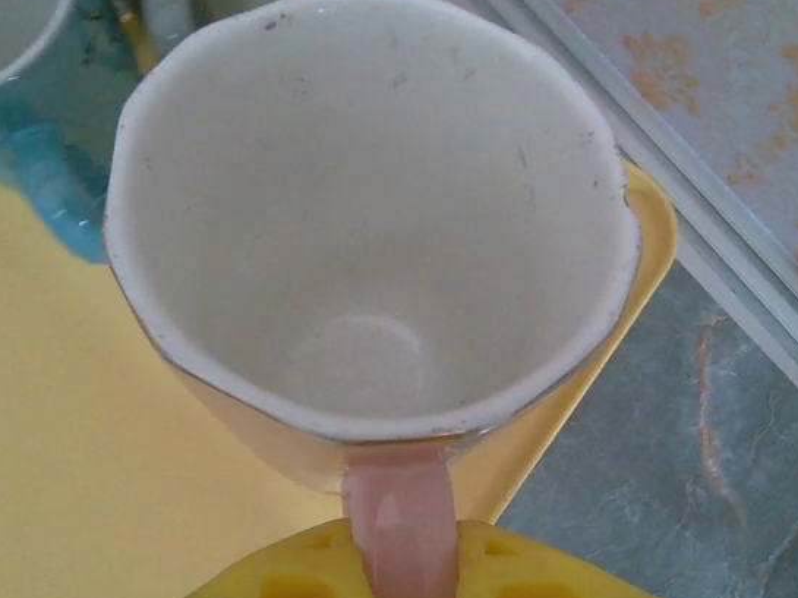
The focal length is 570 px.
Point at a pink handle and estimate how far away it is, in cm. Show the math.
Pixel: (397, 488)
Opposite edges: (365, 569), (456, 558)
Size in the image = √((456 − 365)² + (569 − 558)²) = 92 px
Physical size ≈ 1.2 cm
Distance from the camera = focal length × physical size ÷ size in the image = 570 × 1.2 ÷ 92 = 7.4 cm
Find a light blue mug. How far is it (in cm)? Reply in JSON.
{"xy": [43, 63], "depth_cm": 16.0}
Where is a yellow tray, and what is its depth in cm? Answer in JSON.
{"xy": [104, 496], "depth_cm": 23.0}
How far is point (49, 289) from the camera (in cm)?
24.7
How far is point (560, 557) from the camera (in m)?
0.08
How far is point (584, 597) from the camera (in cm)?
6.6
